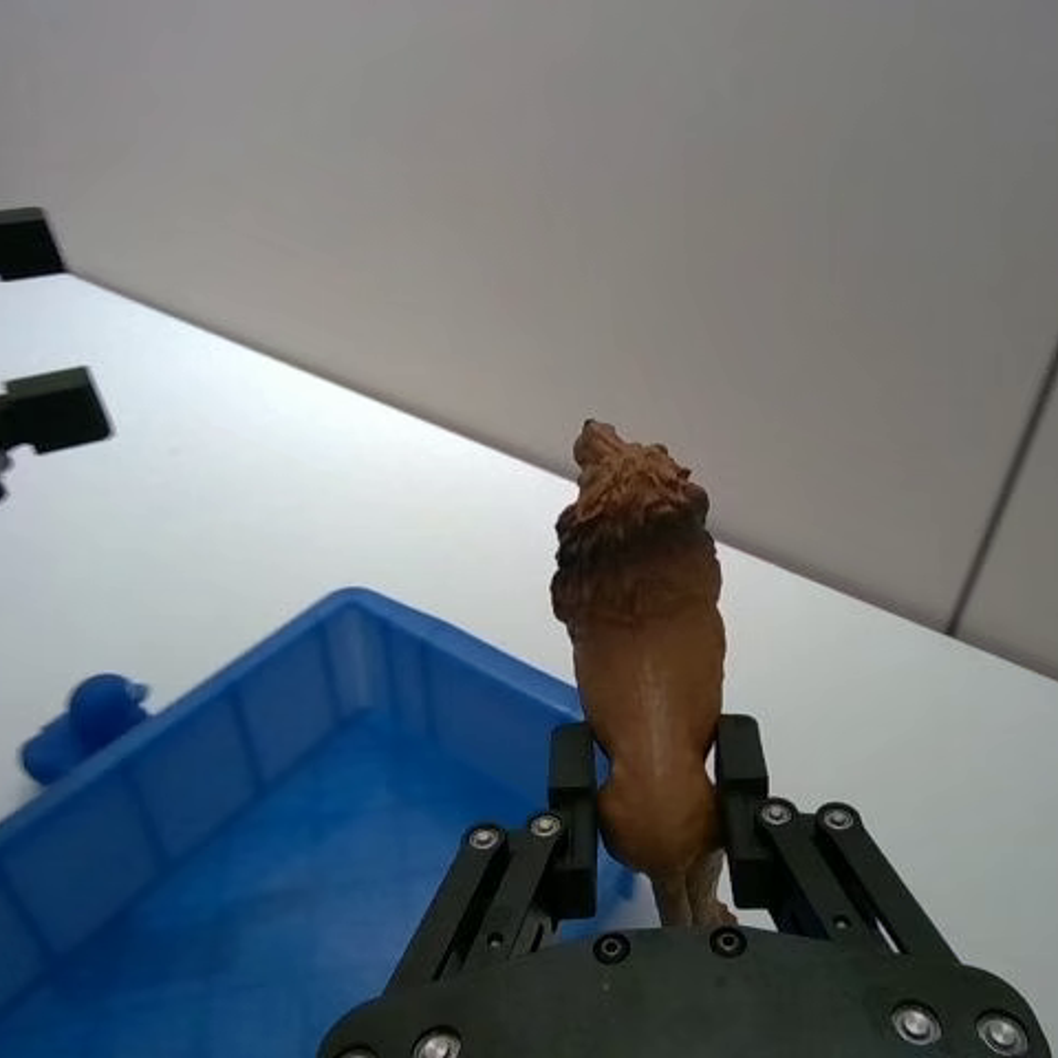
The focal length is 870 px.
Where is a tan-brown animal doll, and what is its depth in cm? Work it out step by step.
Position in the image: (635, 589)
Endpoints: (577, 677), (722, 667)
Apparent size = √((722 - 577)² + (677 - 667)²) = 145 px
Physical size ≈ 2.9 cm
Depth = focal length × physical size / apparent size = 870 × 2.9 / 145 = 17.4 cm
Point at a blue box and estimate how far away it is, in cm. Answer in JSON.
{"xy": [214, 887], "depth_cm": 34.2}
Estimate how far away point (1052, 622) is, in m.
0.472
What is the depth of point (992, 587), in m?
0.480
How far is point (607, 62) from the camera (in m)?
0.458
